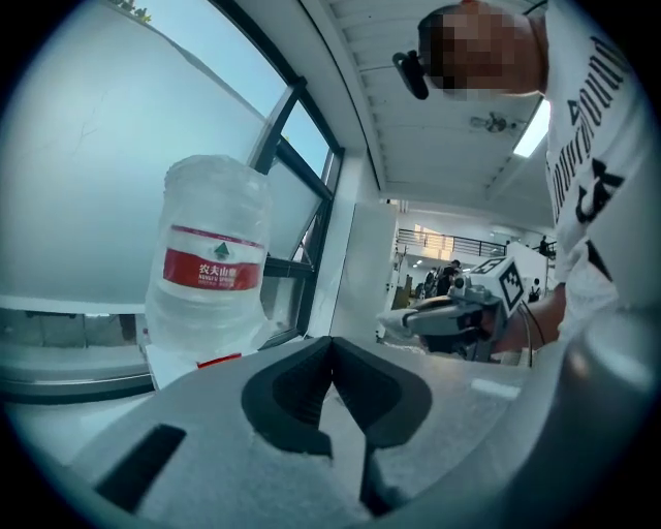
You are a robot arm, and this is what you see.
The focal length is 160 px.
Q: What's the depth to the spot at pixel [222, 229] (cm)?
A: about 24.5 centimeters
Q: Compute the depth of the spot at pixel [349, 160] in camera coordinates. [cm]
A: about 166.0 centimeters
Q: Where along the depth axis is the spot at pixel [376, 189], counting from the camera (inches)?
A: about 96.6 inches
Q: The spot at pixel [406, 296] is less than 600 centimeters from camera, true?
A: yes
